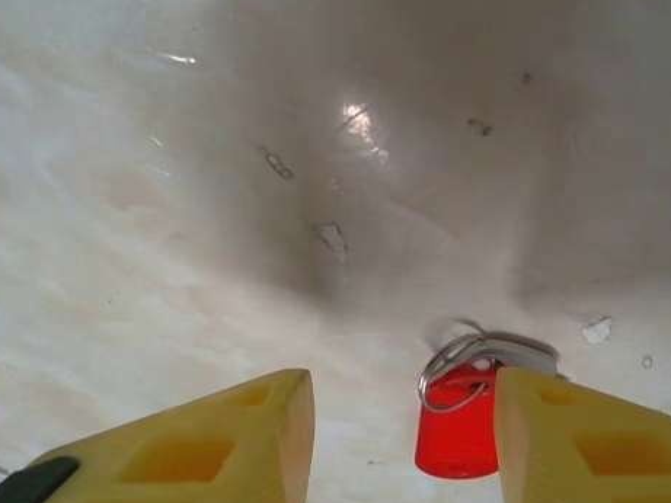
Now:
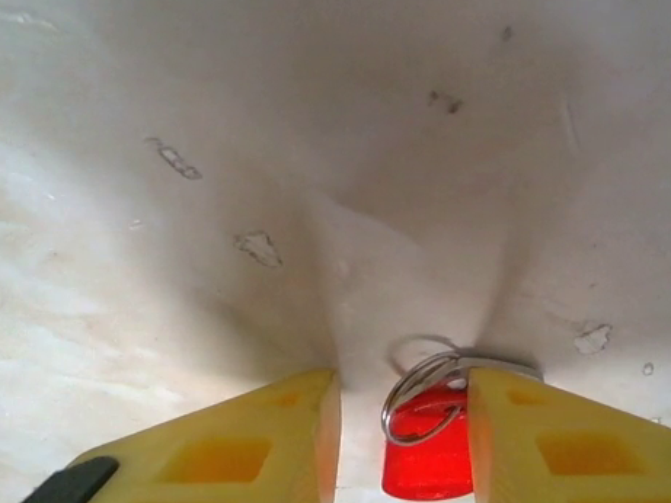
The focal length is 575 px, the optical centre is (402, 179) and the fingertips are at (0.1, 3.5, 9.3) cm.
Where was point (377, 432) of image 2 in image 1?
[412, 408]
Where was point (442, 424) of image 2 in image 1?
[467, 399]
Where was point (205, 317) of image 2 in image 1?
[283, 293]
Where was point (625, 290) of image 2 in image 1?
[623, 286]
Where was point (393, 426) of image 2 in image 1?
[426, 401]
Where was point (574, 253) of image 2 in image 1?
[579, 252]
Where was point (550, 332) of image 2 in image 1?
[562, 321]
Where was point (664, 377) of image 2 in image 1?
[662, 371]
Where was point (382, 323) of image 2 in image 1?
[421, 305]
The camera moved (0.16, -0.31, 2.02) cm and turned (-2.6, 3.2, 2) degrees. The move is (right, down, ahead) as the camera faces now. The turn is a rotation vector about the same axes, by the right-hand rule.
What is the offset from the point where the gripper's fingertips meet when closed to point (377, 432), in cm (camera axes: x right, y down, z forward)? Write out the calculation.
Match in image 1: (412, 408)
Lens distortion: small
Without the rotation = (412, 408) rotated by (2.6, -3.2, -2) degrees = (387, 378)
Parallax in y = 378 − 432 = -54 px
Pixels from centre = 378 − 179 = 199 px
Depth = (focal length × move down − pixels from centre × move ahead) ÷ parallax = (575 × (-0.31) − 199 × 2.02) ÷ (-54) = (-178.25 − 401.98) ÷ (-54) = -580.23 ÷ (-54) = 10.7 cm
Right of the camera = (x − centre x) × depth ÷ focal length = (377 − 402) × 10.7 ÷ 575 = -0.5 cm
Down from the camera = (y − centre y) × depth ÷ focal length = (432 − 179) × 10.7 ÷ 575 = 4.7 cm
Offset = (right, down, depth) − fingertips = (-0.5, 4.7, 10.7) − (0.1, 3.5, 9.3) = (-0.6, 1.2, 1.4) cm
Is that point where the fingertips would close? maybe
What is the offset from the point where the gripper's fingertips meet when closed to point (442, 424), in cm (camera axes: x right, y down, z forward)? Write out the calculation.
Match in image 1: (467, 399)
Lens distortion: small
Without the rotation = (467, 399) rotated by (2.6, -3.2, -2) degrees = (441, 367)
Parallax in y = 367 − 424 = -57 px
Pixels from centre = 367 − 179 = 188 px
Depth = (focal length × move down − pixels from centre × move ahead) ÷ parallax = (575 × (-0.31) − 188 × 2.02) ÷ (-57) = (-178.25 − 379.76) ÷ (-57) = -558.01 ÷ (-57) = 9.8 cm
Right of the camera = (x − centre x) × depth ÷ focal length = (442 − 402) × 9.8 ÷ 575 = 0.7 cm
Down from the camera = (y − centre y) × depth ÷ focal length = (424 − 179) × 9.8 ÷ 575 = 4.2 cm
Offset = (right, down, depth) − fingertips = (0.7, 4.2, 9.8) − (0.1, 3.5, 9.3) = (0.6, 0.7, 0.5) cm
Is that point where the fingertips would close? yes
